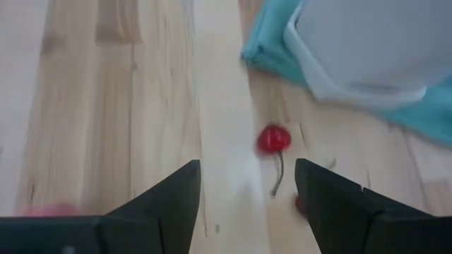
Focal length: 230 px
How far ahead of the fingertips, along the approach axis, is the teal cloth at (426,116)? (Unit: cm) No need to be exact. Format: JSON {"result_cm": 8}
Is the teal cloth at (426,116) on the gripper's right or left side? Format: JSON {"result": "right"}
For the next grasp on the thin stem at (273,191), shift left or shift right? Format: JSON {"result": "right"}
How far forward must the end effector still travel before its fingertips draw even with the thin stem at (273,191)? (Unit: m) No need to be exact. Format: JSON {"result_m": 0.05}
